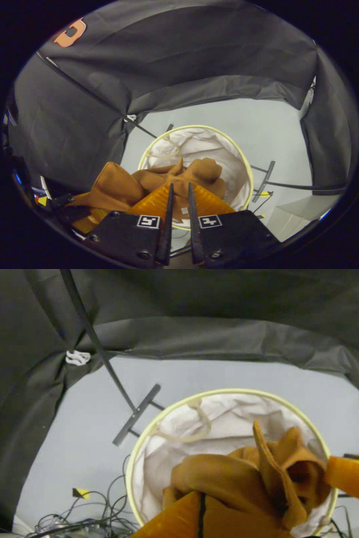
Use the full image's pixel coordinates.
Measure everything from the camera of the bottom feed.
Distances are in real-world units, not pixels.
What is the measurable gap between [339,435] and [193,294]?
0.898 meters

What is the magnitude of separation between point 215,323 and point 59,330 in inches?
25.29

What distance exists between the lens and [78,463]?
30.82 inches

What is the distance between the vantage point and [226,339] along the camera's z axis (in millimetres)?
740

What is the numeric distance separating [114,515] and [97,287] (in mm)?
921

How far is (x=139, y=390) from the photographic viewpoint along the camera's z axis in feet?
2.944

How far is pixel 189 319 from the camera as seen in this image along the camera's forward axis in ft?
2.240

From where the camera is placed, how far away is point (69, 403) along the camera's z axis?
2.909ft

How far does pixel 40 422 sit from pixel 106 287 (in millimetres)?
711

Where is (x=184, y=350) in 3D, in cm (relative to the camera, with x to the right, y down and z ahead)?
(1.6, -23.3, 81.0)

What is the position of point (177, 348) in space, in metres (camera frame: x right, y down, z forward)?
(-0.013, -0.243, 0.803)

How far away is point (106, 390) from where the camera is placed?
89.1 cm

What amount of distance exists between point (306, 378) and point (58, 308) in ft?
3.737

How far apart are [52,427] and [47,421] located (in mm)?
41

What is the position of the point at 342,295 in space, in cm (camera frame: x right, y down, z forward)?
(51.3, -40.8, 45.1)

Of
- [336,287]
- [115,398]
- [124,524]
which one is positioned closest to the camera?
[336,287]

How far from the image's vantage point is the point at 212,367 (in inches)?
35.75

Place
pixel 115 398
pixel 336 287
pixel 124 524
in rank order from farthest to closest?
pixel 115 398 → pixel 124 524 → pixel 336 287

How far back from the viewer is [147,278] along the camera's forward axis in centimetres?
53.6

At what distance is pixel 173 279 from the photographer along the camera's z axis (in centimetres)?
53.3

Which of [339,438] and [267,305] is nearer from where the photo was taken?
[267,305]

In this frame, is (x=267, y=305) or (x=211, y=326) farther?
(x=211, y=326)

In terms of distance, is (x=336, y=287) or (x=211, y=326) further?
(x=211, y=326)
